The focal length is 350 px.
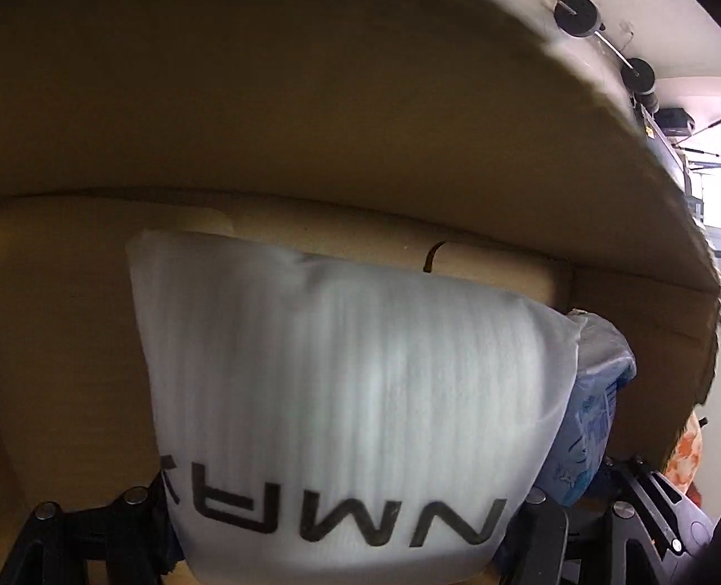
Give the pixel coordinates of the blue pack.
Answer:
[593,417]

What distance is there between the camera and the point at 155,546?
0.056m

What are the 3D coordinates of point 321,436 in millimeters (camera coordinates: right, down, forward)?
(-7, 26, 57)

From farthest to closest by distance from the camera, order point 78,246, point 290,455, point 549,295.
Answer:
point 549,295
point 78,246
point 290,455

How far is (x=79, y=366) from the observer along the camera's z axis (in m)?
0.094

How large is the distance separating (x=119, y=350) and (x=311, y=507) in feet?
0.305

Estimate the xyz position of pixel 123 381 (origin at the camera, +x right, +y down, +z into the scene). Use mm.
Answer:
(-89, 32, 103)

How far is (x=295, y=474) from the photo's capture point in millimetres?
57

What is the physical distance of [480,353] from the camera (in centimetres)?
6.7

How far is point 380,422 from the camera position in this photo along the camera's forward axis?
2.36 inches

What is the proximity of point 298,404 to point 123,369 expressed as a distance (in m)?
0.089

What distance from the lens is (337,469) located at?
0.057 meters

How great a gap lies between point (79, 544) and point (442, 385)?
0.333ft

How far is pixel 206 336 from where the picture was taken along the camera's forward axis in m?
0.060

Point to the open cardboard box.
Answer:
(273,93)

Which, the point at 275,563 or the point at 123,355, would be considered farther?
the point at 123,355

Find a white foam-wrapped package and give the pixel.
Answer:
(341, 377)

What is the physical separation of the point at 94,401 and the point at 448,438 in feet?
0.414

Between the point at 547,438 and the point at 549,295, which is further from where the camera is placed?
the point at 549,295

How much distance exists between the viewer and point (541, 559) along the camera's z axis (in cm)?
5.0
